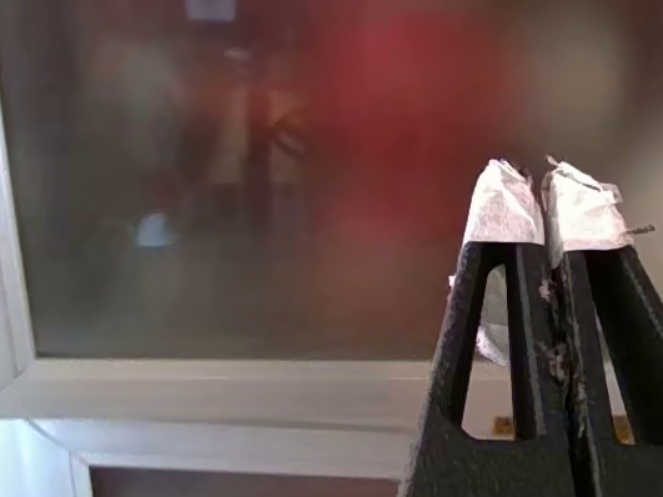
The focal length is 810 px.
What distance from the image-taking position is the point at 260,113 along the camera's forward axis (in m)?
0.402

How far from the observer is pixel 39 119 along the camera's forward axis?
411mm

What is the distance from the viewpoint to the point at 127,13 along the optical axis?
1.263 ft

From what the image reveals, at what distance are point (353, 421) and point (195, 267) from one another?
0.120 m

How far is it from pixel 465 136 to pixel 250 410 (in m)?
0.190

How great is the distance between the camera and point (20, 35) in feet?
1.286

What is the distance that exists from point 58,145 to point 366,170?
0.488 ft

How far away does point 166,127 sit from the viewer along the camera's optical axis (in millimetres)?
408

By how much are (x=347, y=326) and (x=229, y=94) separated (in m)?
0.141

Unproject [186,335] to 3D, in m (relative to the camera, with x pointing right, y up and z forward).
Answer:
(-0.078, -0.047, 0.459)

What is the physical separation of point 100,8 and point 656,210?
0.289m

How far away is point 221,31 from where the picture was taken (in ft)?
1.268

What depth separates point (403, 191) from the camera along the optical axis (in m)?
0.414

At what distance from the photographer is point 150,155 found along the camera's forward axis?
41.4 centimetres

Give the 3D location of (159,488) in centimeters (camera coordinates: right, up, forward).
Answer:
(-9.6, -13.6, 48.5)

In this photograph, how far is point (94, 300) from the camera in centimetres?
45.4

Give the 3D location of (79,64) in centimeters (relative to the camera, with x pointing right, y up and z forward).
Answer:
(-11.6, 8.6, 39.7)

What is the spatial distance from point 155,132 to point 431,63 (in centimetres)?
13.8
